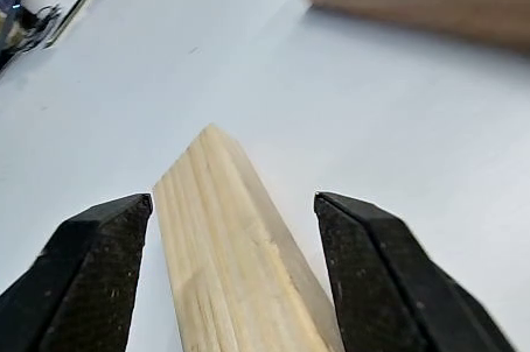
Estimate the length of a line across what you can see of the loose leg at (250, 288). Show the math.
Real span ≈ 4.6 cm
Opposite edges: (174, 304), (313, 275)
Span in the image = √((313 - 174)² + (304 - 275)²) = 142 px
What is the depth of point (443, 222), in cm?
9.5
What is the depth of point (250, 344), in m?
0.091
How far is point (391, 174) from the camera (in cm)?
11.1
